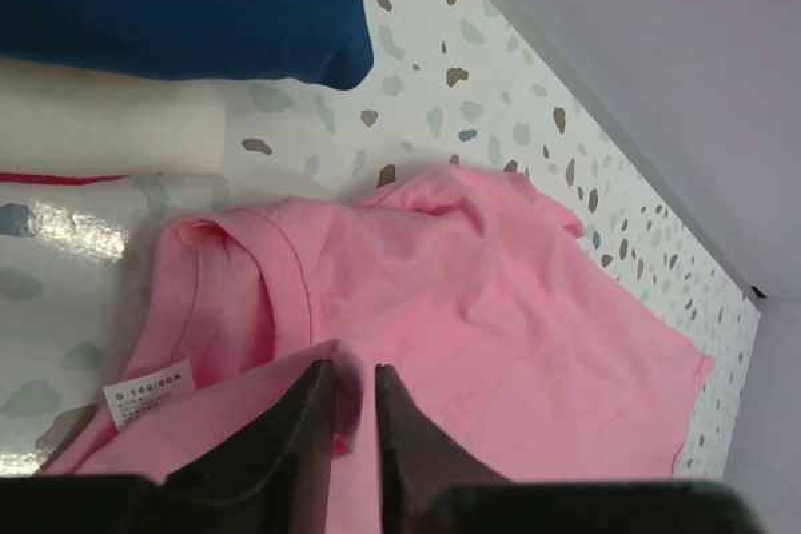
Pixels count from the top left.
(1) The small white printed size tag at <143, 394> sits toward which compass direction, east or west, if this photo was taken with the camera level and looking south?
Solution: east
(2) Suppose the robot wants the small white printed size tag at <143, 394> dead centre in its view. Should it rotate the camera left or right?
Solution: left
